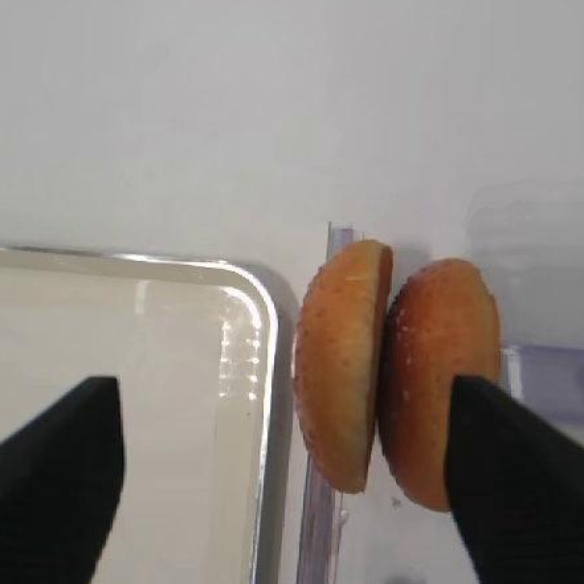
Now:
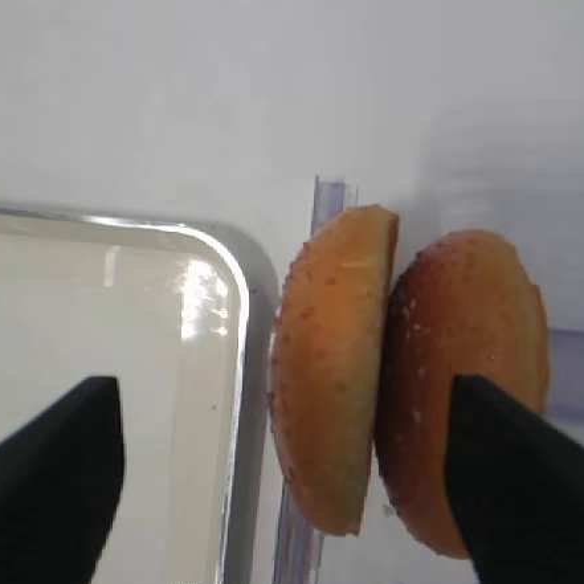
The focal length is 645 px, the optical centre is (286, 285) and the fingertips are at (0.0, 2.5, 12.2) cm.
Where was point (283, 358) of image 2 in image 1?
[303, 347]
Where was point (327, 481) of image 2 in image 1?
[337, 437]
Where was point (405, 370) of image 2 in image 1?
[397, 361]
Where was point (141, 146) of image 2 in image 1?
[186, 201]
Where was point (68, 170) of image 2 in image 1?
[124, 220]
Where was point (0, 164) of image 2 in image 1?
[67, 216]
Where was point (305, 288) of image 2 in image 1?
[319, 296]
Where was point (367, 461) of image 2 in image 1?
[368, 428]
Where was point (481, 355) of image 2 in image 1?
[450, 344]
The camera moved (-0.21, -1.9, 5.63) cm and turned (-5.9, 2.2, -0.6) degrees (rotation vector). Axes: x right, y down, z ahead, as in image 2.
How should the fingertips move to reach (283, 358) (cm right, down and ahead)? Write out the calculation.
In image 1: (303, 347)
Lens distortion: small
Without the rotation = (303, 347) rotated by (5.9, -2.2, 0.6) degrees = (278, 280)
Parallax in y = 280 - 358 = -78 px
Pixels from centre = 280 - 285 = -5 px
Depth = (focal length · move down - pixels from centre · move ahead) / parallax = (645 · (-1.9) - (-5) · 5.63) / (-78) = (-1225.5 - (-28.15)) / (-78) = -1197.35 / (-78) = 15.4 cm
Right of the camera = (x - centre x) · depth / focal length = (283 - 286) · 15.4 / 645 = -0.1 cm
Down from the camera = (y - centre y) · depth / focal length = (358 - 285) · 15.4 / 645 = 1.7 cm
Offset = (right, down, depth) - fingertips = (-0.1, 1.7, 15.4) - (0.0, 2.5, 12.2) = (-0.1, -0.8, 3.2) cm
Between the fingers? no
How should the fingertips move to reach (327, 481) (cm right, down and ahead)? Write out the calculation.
In image 1: (337, 437)
Lens distortion: small
Without the rotation = (337, 437) rotated by (5.9, -2.2, 0.6) degrees = (310, 368)
Parallax in y = 368 - 481 = -113 px
Pixels from centre = 368 - 285 = 83 px
Depth = (focal length · move down - pixels from centre · move ahead) / parallax = (645 · (-1.9) - 83 · 5.63) / (-113) = (-1225.5 - 467.29) / (-113) = -1692.79 / (-113) = 15.0 cm
Right of the camera = (x - centre x) · depth / focal length = (327 - 286) · 15.0 / 645 = 1.0 cm
Down from the camera = (y - centre y) · depth / focal length = (481 - 285) · 15.0 / 645 = 4.6 cm
Offset = (right, down, depth) - fingertips = (1.0, 4.6, 15.0) - (0.0, 2.5, 12.2) = (1.0, 2.1, 2.8) cm
Between the fingers? no
